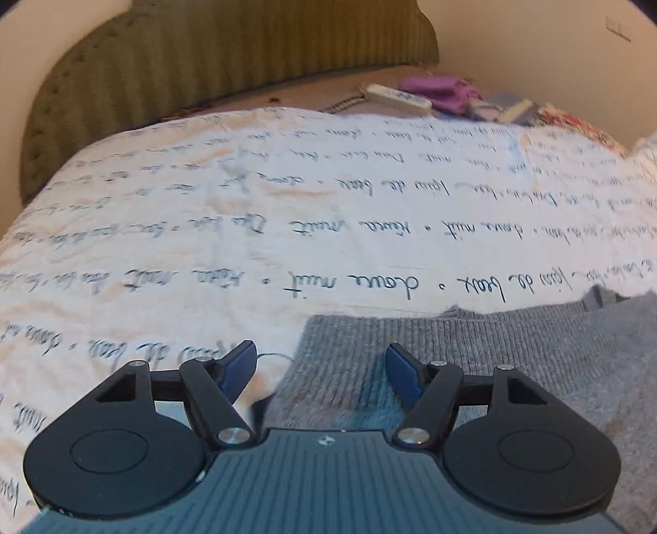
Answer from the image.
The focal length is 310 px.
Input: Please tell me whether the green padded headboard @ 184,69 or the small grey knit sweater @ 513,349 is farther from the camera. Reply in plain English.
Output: That would be the green padded headboard.
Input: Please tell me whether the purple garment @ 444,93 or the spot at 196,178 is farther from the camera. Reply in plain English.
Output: That would be the purple garment @ 444,93.
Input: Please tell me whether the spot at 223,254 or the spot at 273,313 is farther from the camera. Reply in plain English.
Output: That would be the spot at 223,254.
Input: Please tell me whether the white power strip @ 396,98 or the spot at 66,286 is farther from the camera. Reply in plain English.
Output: That would be the white power strip @ 396,98.
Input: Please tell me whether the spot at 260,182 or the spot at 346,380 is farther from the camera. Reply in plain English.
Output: That would be the spot at 260,182.
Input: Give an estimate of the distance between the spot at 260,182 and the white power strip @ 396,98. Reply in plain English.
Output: Roughly 52.5 centimeters.
